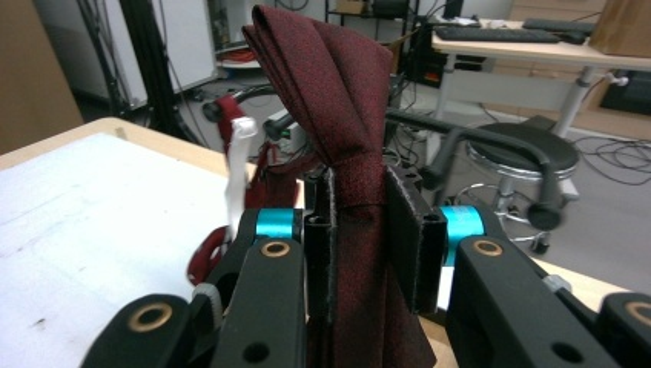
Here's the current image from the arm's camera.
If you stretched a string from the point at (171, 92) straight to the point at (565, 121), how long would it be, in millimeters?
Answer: Straight line: 1719 mm.
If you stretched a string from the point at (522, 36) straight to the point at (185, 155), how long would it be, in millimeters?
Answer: Straight line: 1251 mm.
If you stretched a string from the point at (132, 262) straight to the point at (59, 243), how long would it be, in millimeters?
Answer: Straight line: 95 mm.
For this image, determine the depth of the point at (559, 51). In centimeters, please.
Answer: Close to 109.1 cm.
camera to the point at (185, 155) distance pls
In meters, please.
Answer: Maybe 0.538 m.
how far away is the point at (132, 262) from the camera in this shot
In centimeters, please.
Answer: 33.9 cm from the camera.
